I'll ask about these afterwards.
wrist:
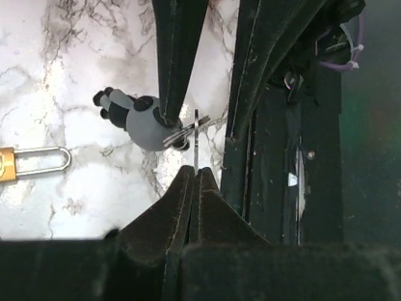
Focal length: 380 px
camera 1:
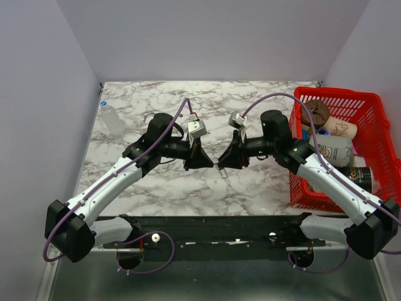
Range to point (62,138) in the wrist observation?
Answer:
366 millimetres
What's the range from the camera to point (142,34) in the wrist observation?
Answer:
432 millimetres
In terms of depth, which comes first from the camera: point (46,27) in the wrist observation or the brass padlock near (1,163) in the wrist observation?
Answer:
The brass padlock near (1,163) in the wrist observation
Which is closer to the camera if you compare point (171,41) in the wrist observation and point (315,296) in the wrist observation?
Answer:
Point (315,296) in the wrist observation
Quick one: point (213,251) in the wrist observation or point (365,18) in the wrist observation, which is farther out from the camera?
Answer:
Point (365,18) in the wrist observation
